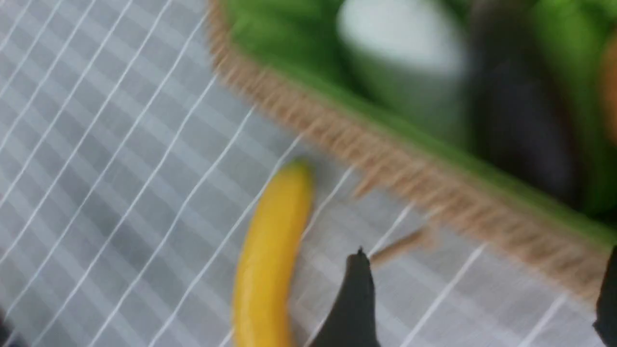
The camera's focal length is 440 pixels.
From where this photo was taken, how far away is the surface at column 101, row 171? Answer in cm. approximately 40.9 centimetres
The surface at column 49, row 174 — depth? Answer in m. approximately 0.436 metres
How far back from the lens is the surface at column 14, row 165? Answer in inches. approximately 18.1 inches
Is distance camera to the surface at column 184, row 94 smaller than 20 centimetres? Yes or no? no
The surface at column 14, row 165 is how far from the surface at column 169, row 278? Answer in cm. approximately 24.6 centimetres
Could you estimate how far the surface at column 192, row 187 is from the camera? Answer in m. approximately 0.360 metres
